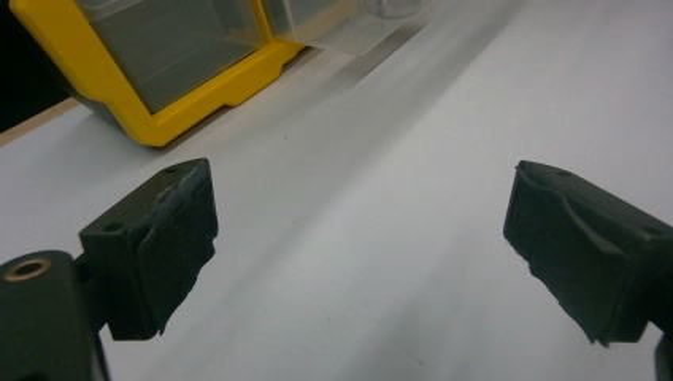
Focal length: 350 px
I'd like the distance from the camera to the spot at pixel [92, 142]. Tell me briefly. The spot at pixel [92, 142] sits about 28.6 cm away.
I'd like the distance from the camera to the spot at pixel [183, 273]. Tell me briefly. The spot at pixel [183, 273] sits about 8.4 cm away.
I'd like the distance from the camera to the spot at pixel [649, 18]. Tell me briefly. The spot at pixel [649, 18] sits about 25.9 cm away.
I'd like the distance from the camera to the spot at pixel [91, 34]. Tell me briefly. The spot at pixel [91, 34] sits about 19.1 cm away.
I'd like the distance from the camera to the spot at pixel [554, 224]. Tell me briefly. The spot at pixel [554, 224] sits about 7.9 cm away.
